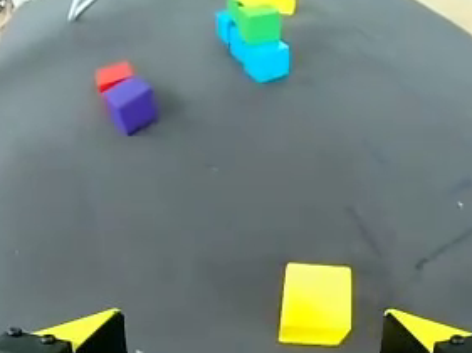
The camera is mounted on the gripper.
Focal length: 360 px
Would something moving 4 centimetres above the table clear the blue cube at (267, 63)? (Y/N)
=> Y
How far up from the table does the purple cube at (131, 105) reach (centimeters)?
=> It's 3.0 centimetres tall.
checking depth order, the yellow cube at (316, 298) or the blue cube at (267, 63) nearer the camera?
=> The yellow cube, I think.
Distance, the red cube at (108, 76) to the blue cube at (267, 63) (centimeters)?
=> approx 13.8 centimetres
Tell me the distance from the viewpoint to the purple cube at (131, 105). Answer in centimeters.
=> I'd estimate 25.0 centimetres.
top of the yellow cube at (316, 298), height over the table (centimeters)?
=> It reaches 3.2 centimetres.
